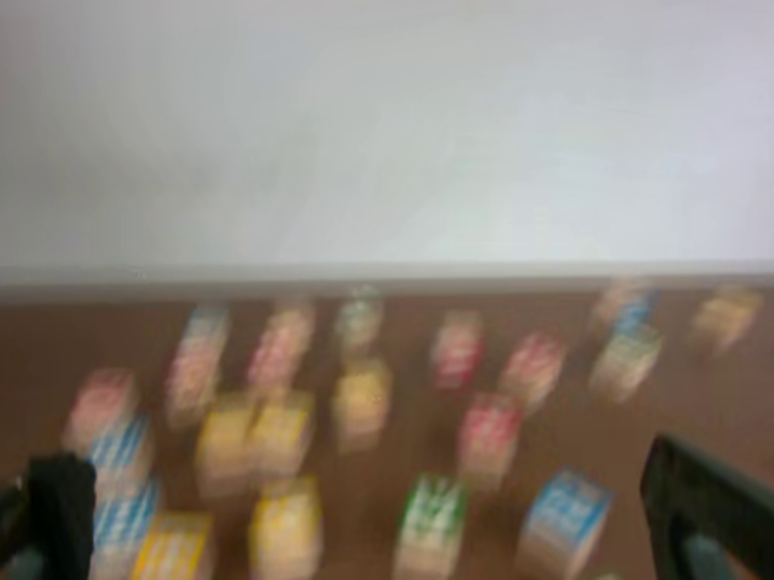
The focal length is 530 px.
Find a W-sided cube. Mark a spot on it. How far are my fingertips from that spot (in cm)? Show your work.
Where the fingertips would meet: pixel (348, 476), depth ≈ 9.5 cm
W-sided cube: pixel (436, 509), depth ≈ 28.9 cm
Forward = object depth - fingertip depth = 28.9 - 9.5 = 19.4 cm
Right of the fingertips ≈ 4.7 cm
Down from the fingertips ≈ 8.7 cm
Straight-line distance = sqrt(forward^2 + right^2 + down^2) = sqrt(19.4^2 + 4.7^2 + 8.7^2) = 21.8 cm
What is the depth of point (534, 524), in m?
0.290
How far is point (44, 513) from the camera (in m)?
0.079
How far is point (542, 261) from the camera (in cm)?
64.0
